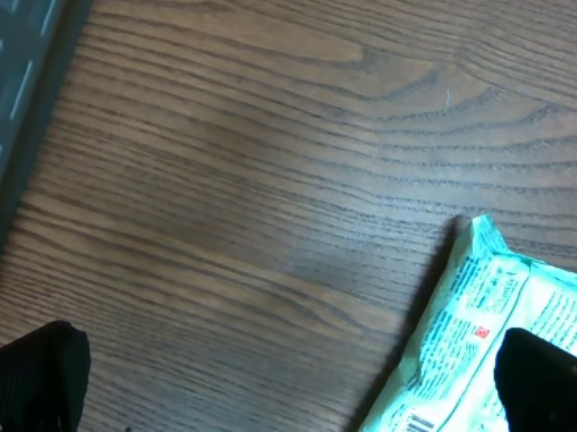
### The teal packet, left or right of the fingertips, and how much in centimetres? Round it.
right 9

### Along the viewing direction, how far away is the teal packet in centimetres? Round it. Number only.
18

